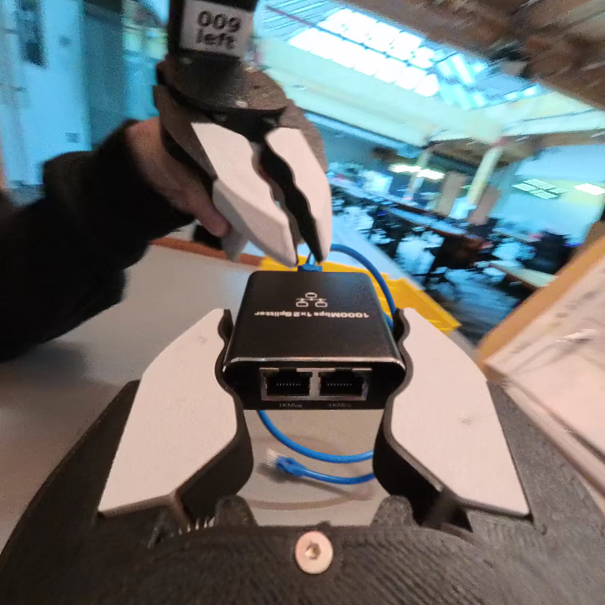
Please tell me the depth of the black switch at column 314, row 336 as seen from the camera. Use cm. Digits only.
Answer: 10
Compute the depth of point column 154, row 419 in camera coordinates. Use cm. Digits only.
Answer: 8
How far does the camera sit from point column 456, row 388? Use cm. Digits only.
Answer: 8
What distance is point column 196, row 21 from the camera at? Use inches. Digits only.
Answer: 8
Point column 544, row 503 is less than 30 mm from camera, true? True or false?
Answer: False
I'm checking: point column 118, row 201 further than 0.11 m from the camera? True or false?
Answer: True
